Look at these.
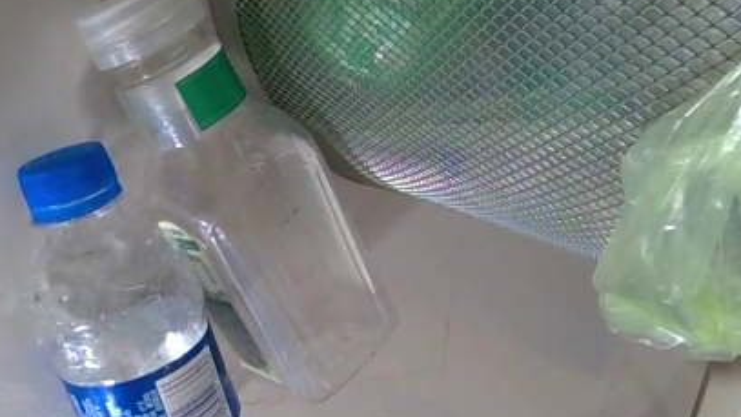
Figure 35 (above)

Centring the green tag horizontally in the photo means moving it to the right.
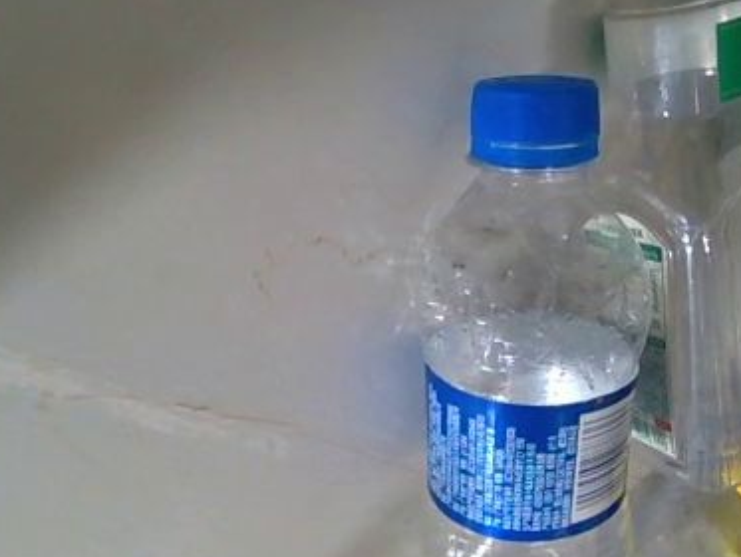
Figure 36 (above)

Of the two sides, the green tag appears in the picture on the right.
